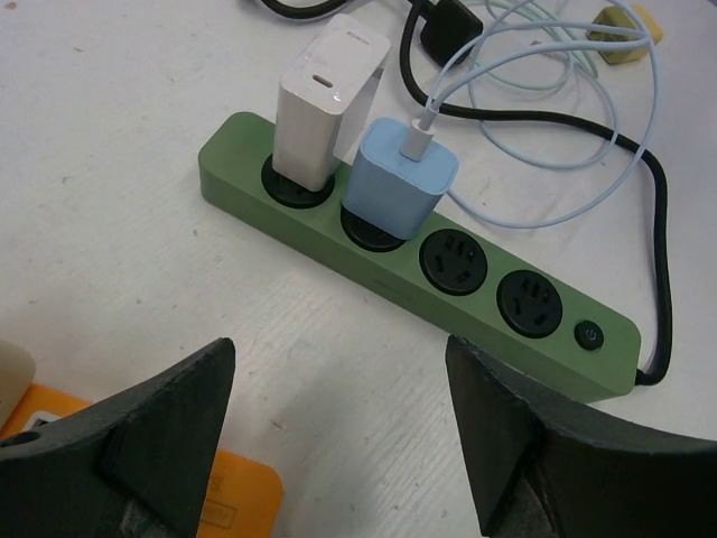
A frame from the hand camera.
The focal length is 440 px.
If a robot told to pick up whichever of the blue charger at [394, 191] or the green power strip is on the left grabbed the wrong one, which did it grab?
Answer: The green power strip
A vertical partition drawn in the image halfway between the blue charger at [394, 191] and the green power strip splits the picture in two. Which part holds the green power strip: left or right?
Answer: Right
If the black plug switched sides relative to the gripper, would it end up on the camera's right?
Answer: No
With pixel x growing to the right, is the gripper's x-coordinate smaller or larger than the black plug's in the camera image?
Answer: Smaller
